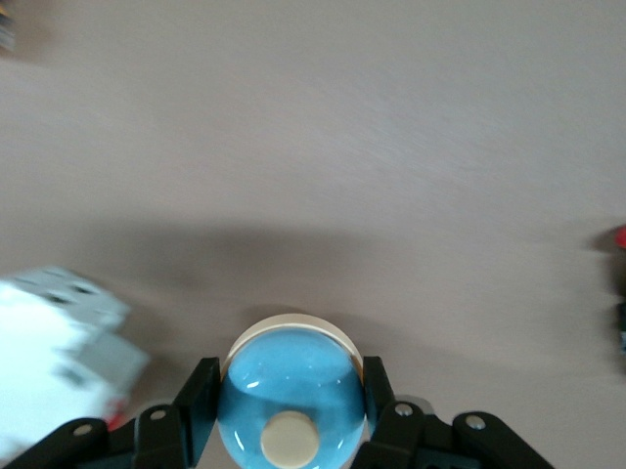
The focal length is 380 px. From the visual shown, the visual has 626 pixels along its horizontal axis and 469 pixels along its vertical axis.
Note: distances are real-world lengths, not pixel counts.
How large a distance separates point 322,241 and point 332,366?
0.069 m

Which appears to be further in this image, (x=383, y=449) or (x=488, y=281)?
(x=488, y=281)

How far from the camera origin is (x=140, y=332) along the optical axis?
0.195 metres

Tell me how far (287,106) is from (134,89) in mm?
75

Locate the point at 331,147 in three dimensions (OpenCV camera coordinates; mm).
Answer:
(8, -43, 183)

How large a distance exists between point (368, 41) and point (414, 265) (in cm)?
10.9

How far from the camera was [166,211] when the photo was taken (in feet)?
0.617

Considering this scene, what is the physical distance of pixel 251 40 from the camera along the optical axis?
17.8cm

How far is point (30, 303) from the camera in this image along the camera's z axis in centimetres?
16.2

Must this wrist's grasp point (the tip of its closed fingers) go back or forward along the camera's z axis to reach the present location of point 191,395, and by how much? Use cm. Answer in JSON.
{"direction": "back", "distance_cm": 3.8}

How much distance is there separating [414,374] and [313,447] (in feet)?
0.289

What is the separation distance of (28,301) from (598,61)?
0.278 metres

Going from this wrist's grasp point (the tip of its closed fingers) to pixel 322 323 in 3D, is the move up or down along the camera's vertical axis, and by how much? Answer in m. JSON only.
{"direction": "up", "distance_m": 0.024}

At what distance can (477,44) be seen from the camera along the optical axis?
17.6cm

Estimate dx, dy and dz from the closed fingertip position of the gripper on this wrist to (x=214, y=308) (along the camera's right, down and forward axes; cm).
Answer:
(-4.0, -2.3, 2.9)

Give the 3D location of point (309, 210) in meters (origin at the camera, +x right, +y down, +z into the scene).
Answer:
(-0.003, -0.013, 0.186)

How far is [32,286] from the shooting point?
6.70 inches

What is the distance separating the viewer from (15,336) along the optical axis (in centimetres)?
16.1

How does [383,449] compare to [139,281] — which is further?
[139,281]

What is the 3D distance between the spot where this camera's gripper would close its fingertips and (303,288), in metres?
0.043

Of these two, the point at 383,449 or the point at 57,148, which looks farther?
the point at 57,148

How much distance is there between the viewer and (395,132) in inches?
7.13

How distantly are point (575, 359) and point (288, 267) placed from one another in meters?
0.153

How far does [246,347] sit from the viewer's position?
5.61 inches

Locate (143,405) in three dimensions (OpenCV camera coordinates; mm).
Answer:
(-91, 90, 198)
